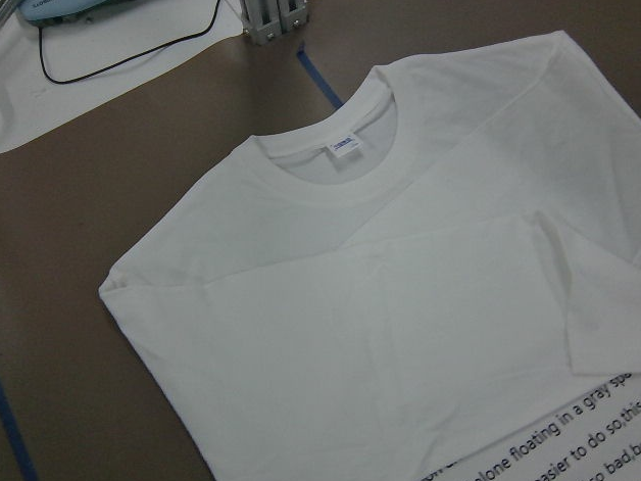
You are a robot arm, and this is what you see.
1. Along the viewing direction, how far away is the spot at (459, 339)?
About 386 mm
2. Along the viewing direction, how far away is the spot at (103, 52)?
About 663 mm
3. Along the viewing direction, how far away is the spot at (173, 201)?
About 451 mm
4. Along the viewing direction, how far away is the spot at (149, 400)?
About 383 mm
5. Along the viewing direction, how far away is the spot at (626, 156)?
About 445 mm
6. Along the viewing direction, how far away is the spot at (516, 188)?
About 438 mm
